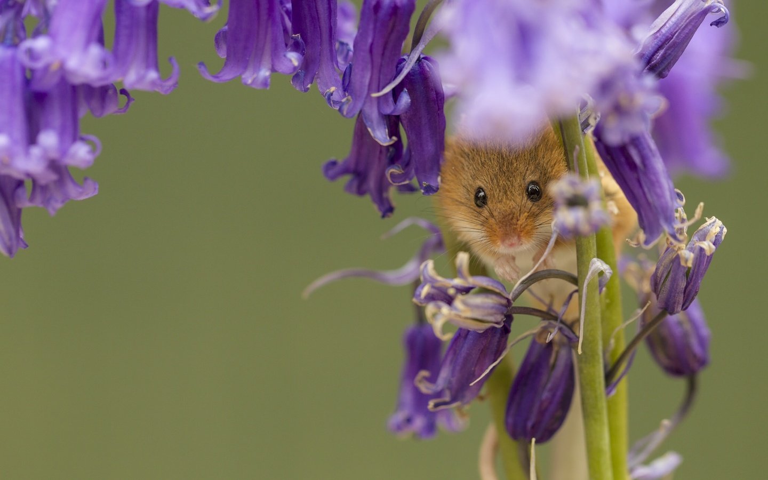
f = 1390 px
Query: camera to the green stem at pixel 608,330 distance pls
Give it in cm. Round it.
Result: About 16 cm
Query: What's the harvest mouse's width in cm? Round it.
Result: About 2 cm
